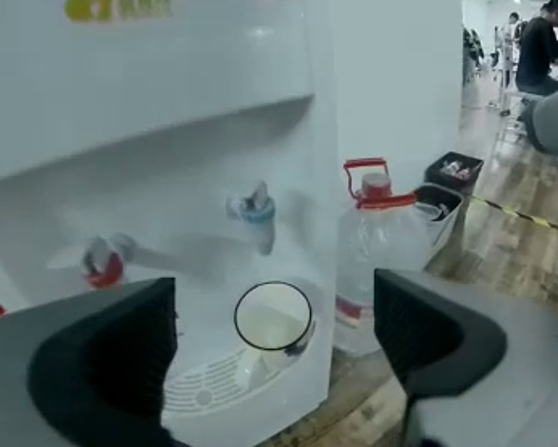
[INFO] the surface at (284, 175) depth beyond the blue tap located at (257, 208): 5.2 cm
[INFO] nearer item, the surface at (421, 236) vs the surface at (294, 231): the surface at (294, 231)
[INFO] pixel of the red tap: (104, 262)
[INFO] the surface at (297, 84) to the surface at (108, 262) dist: 16.9 cm
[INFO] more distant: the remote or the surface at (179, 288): not visible
